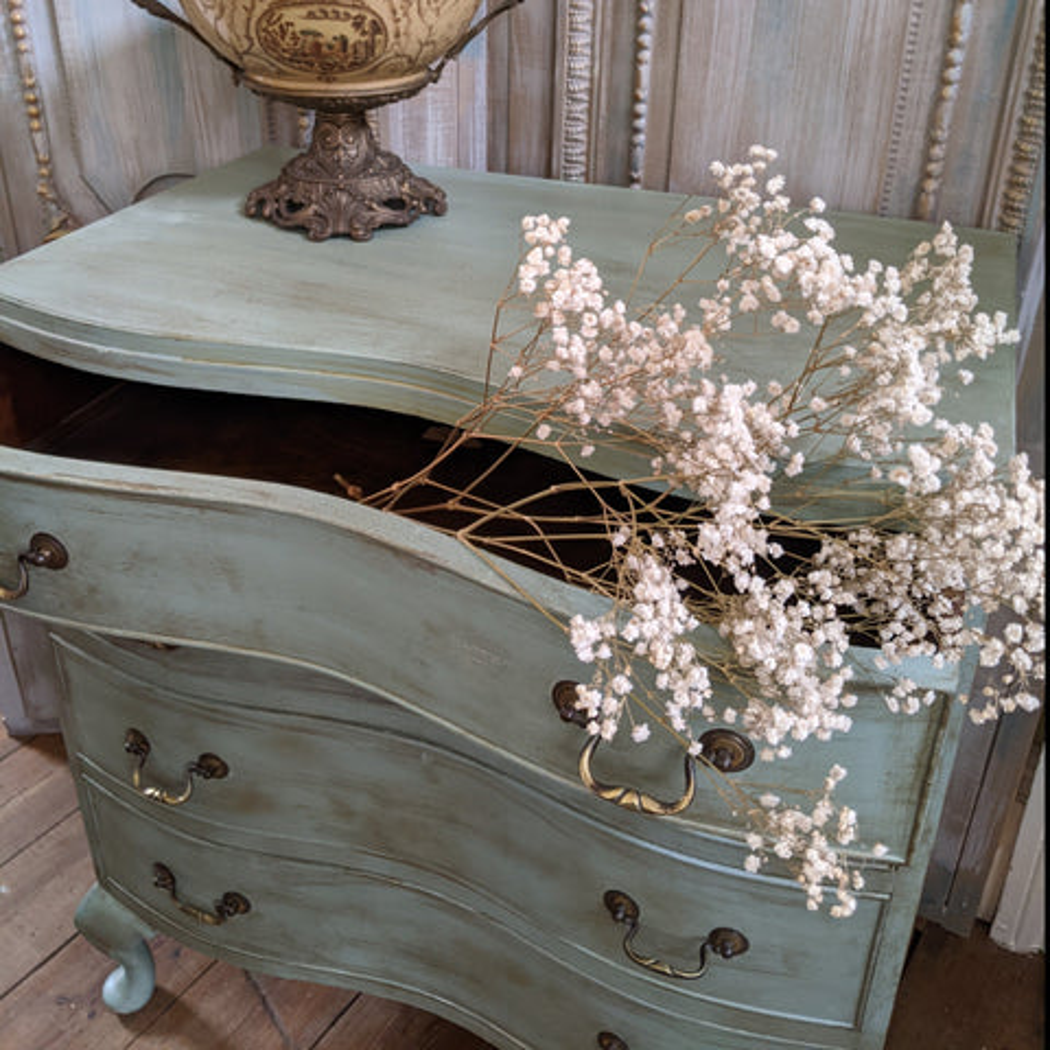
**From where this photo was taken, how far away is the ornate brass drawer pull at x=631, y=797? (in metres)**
About 1.12 m

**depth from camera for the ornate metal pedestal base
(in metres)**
About 1.42 m

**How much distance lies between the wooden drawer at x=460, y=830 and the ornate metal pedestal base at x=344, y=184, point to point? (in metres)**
About 0.53 m

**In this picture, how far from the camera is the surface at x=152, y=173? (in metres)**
About 1.75 m

